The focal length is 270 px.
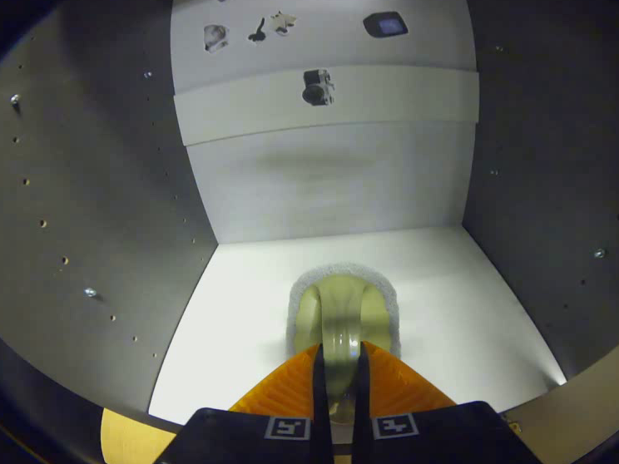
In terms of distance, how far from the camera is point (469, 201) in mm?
303

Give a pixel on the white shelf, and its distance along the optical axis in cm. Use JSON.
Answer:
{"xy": [470, 303], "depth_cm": 21.7}

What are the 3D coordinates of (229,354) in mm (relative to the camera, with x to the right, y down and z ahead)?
(-75, 124, 214)

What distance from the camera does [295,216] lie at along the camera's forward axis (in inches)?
13.36

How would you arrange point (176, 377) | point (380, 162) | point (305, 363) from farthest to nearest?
point (380, 162) → point (176, 377) → point (305, 363)

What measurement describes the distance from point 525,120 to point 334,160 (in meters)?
0.21

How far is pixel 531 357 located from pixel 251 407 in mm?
220

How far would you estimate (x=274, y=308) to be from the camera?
10.14 inches

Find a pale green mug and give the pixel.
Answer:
(344, 312)

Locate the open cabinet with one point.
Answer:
(77,195)

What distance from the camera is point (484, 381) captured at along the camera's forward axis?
0.15m

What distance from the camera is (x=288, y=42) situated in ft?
0.72

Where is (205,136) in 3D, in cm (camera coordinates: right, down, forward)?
(-12.3, -12.3, 28.0)

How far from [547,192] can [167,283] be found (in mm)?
360

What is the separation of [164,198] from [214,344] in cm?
17.2

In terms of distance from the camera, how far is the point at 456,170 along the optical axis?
11.30 inches

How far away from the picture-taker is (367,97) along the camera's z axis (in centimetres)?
24.9

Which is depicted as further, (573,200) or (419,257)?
(419,257)

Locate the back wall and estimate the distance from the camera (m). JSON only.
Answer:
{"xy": [336, 180], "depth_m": 0.307}

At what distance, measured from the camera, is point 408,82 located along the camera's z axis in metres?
0.23

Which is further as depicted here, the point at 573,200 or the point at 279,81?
the point at 279,81
